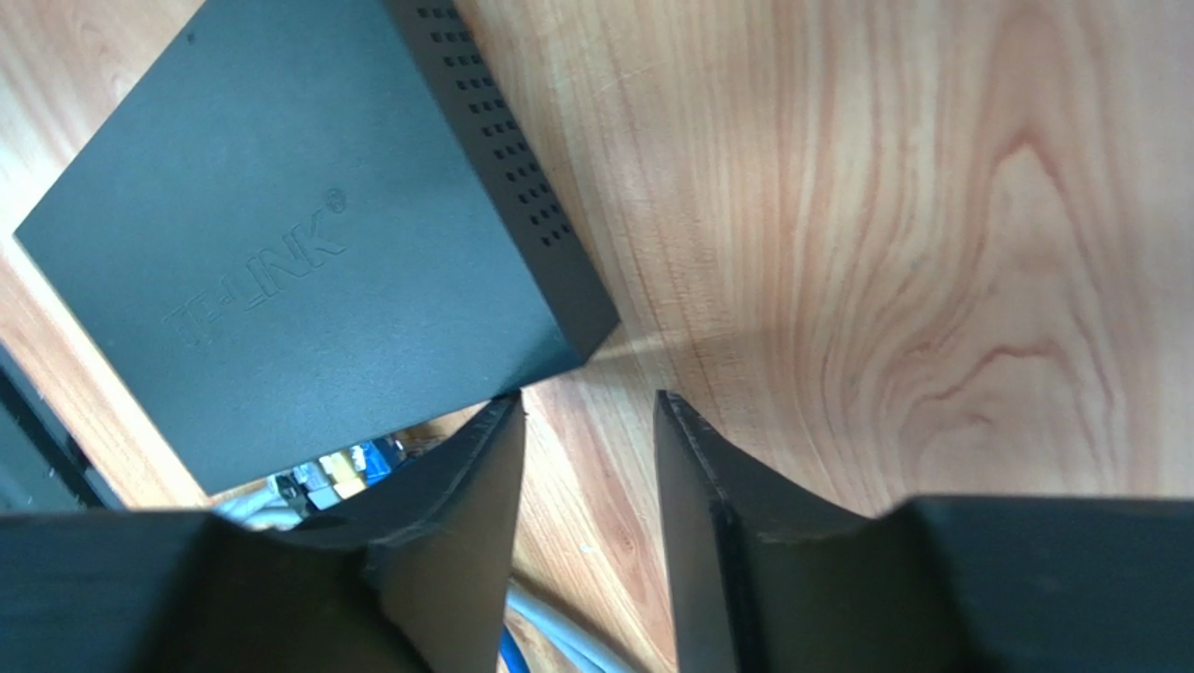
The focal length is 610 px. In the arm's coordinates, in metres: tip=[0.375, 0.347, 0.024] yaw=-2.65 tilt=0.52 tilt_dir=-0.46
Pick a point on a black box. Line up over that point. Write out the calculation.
Black box: pixel (300, 241)
Where the gripper would land: (598, 386)
Gap right in the image ≈ -0.066 m
Gap up in the image ≈ 0.040 m
Image right, in the arm's axes = (cos(yaw), sin(yaw)) = (cos(-2.65), sin(-2.65)) = (-0.882, -0.472)
Image up, in the arm's axes = (-sin(yaw), cos(yaw)) = (0.472, -0.882)
Move = gap right × image right + gap up × image up = -0.066 × (-0.882, -0.472) + 0.040 × (0.472, -0.882) = (0.077, -0.004) m
Goal = tip + move = (0.375, 0.347) + (0.077, -0.004) = (0.452, 0.343) m
Distance to move = √(0.077² + (-0.004)²) = 0.077 m
Lined up before moving (within 0.02 m)? 0.077 ≥ 0.02, so no
